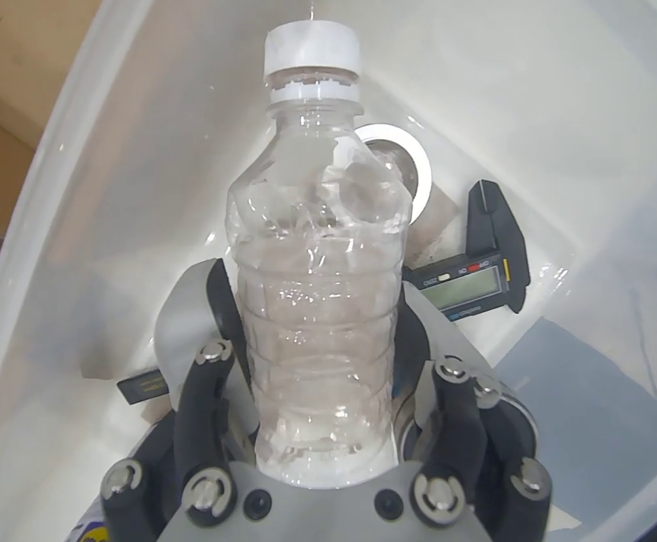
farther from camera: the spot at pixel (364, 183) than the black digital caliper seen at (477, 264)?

Nope.

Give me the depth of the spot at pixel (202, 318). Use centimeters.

10.3 centimeters.

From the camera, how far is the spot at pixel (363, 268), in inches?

3.8 inches.

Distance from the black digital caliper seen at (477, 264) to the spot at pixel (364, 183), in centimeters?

8.4 centimeters.

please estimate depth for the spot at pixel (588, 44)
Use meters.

0.144 meters.

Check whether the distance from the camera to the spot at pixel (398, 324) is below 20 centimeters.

Yep.

